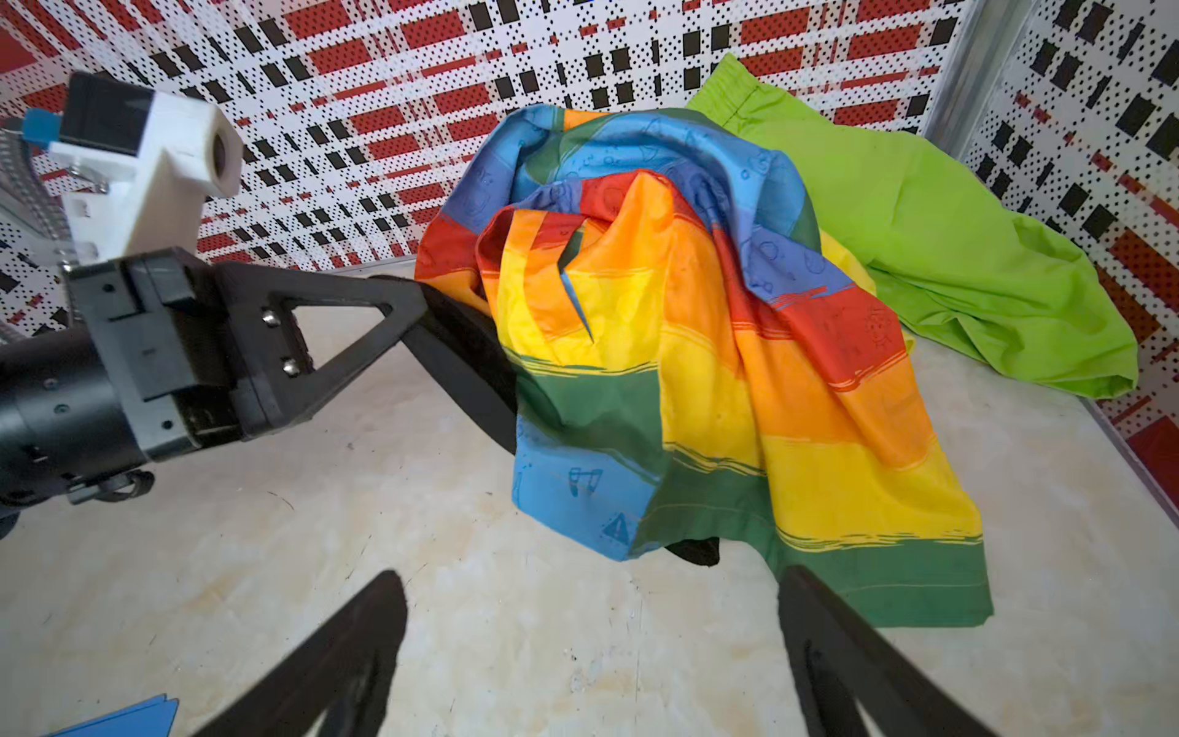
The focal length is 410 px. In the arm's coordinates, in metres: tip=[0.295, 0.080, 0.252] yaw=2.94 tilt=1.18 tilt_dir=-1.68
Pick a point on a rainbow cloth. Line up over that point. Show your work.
Rainbow cloth: at (732, 384)
Going straight down, the gripper lands at: (664, 683)
Error right in the image ≈ 0.060 m
Error up in the image ≈ 0.110 m
Image right, in the arm's axes = (cos(yaw), sin(yaw)) = (cos(2.94), sin(2.94)) = (-0.980, 0.200)
Image up, in the arm's axes = (-sin(yaw), cos(yaw)) = (-0.200, -0.980)
Move = error right × image right + error up × image up = 0.060 × (-0.980, 0.200) + 0.110 × (-0.200, -0.980) = (-0.081, -0.096) m
New position = tip + move = (0.295, 0.080) + (-0.081, -0.096) = (0.214, -0.016) m
Length of the move = √((-0.081)² + (-0.096)²) = 0.126 m
Lined up before moving (within 0.02 m)? 0.126 ≥ 0.02, so no
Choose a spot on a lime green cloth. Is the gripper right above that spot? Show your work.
Lime green cloth: at (958, 274)
Going straight down, the gripper lands at: (664, 683)
Error right in the image ≈ 0.287 m
Error up in the image ≈ 0.259 m
Image right, in the arm's axes = (cos(yaw), sin(yaw)) = (cos(2.94), sin(2.94)) = (-0.980, 0.200)
Image up, in the arm's axes = (-sin(yaw), cos(yaw)) = (-0.200, -0.980)
Move = error right × image right + error up × image up = 0.287 × (-0.980, 0.200) + 0.259 × (-0.200, -0.980) = (-0.333, -0.196) m
New position = tip + move = (0.295, 0.080) + (-0.333, -0.196) = (-0.038, -0.116) m
Length of the move = √((-0.333)² + (-0.196)²) = 0.386 m
Lined up (within 0.02 m)? 0.386 ≥ 0.02, so no
